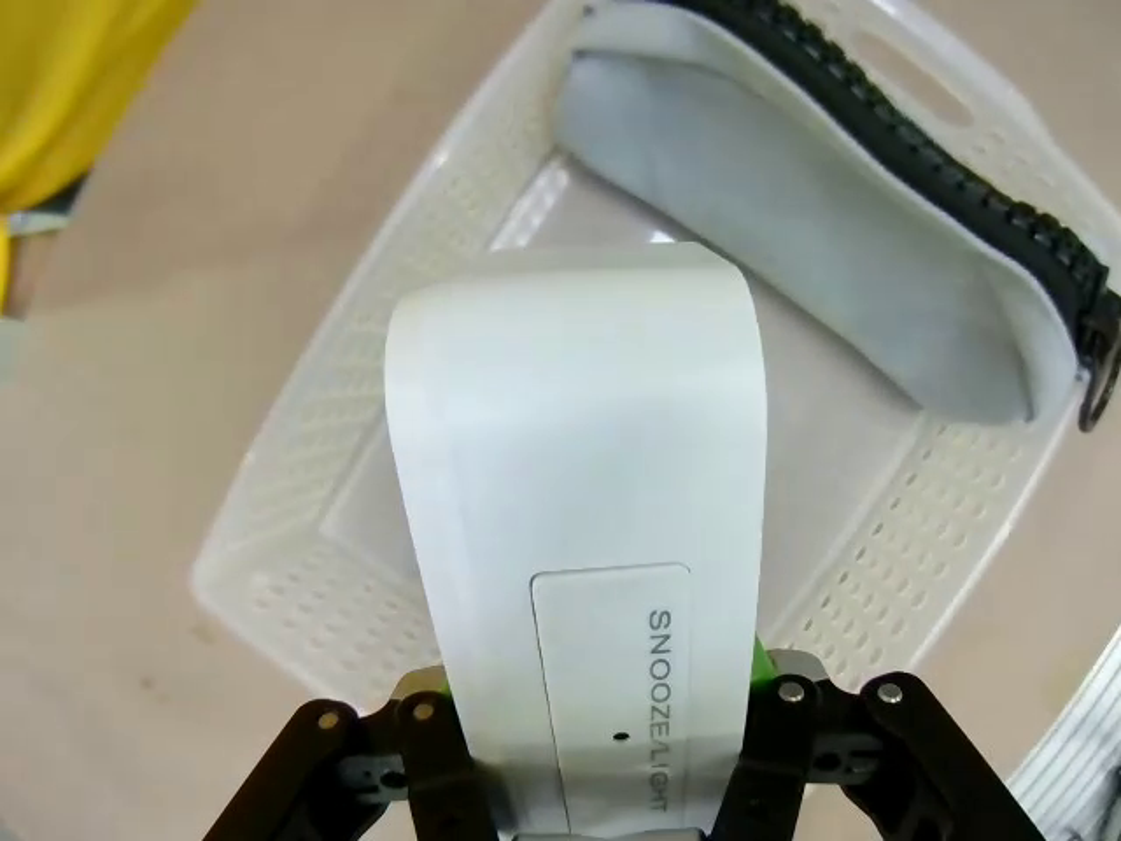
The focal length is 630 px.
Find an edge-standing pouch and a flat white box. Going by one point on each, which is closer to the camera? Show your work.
Edge-standing pouch: at (789, 265), depth ~ 20.6 cm
Flat white box: at (578, 508), depth ~ 7.7 cm
Depths: 7.7 < 20.6
Answer: flat white box
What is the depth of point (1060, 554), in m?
0.253
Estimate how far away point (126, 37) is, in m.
0.224
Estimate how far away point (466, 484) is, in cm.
7.5
